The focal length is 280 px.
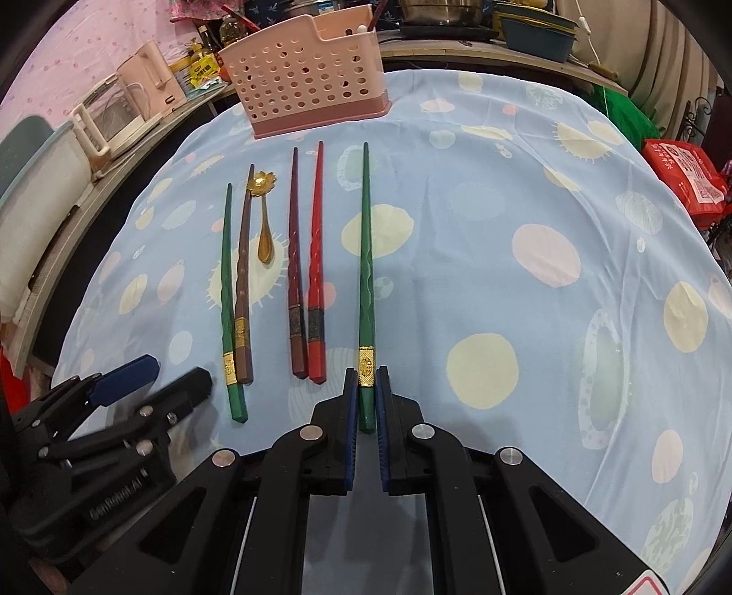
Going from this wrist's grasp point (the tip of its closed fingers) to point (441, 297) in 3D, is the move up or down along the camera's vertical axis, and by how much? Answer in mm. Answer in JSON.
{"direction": "up", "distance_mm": 42}

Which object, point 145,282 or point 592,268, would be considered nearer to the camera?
point 592,268

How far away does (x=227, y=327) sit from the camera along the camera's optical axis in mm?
157

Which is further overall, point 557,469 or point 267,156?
point 267,156

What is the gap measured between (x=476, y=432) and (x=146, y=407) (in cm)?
14.7

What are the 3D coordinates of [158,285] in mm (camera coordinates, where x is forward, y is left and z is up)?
(202, 187, 20)

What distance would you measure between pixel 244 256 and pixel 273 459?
0.524ft

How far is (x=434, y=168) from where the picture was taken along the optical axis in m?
0.200

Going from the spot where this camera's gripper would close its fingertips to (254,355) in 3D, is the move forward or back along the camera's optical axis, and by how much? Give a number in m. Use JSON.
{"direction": "forward", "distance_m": 0.020}

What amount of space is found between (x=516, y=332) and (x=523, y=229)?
0.235 feet

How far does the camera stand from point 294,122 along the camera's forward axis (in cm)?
28.9

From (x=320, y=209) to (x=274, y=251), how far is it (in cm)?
4.6

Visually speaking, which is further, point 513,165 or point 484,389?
point 513,165

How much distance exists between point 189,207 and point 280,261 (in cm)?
17.8

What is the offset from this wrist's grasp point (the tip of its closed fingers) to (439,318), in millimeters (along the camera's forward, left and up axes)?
(9, -34, 31)

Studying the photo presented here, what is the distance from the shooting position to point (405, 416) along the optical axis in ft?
0.286

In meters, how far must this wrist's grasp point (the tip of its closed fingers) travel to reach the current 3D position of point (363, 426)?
0.020

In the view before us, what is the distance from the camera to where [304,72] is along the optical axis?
0.230m

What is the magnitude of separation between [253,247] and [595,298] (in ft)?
0.749

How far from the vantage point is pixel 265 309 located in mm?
164

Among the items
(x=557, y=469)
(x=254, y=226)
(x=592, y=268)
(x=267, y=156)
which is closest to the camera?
(x=557, y=469)

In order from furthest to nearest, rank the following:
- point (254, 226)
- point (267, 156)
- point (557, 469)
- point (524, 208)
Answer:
point (267, 156)
point (254, 226)
point (524, 208)
point (557, 469)

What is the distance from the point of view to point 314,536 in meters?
0.095

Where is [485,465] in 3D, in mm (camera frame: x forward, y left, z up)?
(67, -34, -45)

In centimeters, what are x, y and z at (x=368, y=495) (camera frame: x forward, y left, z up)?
(10.3, 0.0, -8.1)

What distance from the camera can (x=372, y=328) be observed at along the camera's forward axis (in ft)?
0.459

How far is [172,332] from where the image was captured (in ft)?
0.558
